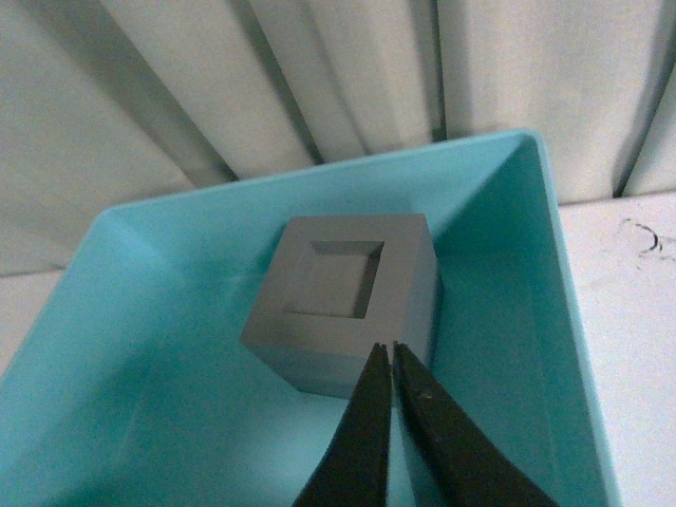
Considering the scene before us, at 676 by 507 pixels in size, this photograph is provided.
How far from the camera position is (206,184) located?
13.31 inches

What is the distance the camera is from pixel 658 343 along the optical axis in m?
0.241

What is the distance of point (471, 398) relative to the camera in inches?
9.96

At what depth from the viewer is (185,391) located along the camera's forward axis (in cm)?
33.4

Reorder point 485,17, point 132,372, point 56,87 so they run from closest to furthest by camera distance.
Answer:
1. point 485,17
2. point 56,87
3. point 132,372

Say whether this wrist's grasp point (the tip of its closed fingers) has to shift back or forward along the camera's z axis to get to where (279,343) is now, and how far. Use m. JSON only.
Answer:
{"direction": "forward", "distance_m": 0.123}

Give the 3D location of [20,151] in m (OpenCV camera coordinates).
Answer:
(-0.236, -0.080, 0.309)

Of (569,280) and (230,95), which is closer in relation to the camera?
(569,280)

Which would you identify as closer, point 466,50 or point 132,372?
point 466,50

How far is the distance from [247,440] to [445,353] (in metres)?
0.148

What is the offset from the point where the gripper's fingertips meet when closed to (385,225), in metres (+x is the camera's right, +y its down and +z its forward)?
(0.019, -0.042, 0.147)

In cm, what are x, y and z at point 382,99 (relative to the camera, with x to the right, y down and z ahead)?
(2.5, -9.0, 23.7)

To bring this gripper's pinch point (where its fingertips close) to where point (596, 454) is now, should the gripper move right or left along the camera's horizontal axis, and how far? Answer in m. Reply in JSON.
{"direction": "right", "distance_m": 0.074}

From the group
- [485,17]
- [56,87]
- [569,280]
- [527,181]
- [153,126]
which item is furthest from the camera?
[153,126]

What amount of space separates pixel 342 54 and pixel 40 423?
29.4 centimetres

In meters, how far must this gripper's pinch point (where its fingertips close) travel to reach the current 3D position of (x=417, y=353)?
0.139

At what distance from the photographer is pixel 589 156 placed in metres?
0.274

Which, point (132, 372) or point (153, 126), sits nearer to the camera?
point (153, 126)

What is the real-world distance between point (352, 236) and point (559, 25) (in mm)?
148

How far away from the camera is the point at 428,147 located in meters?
0.240

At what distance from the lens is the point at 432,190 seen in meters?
0.262

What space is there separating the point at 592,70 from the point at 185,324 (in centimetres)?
35.2

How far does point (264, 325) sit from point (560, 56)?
0.211 meters

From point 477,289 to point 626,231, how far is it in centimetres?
10.9

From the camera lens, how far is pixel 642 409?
0.740ft

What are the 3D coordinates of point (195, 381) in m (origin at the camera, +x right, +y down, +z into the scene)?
(-0.114, 0.099, 0.336)

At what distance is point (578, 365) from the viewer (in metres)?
0.148
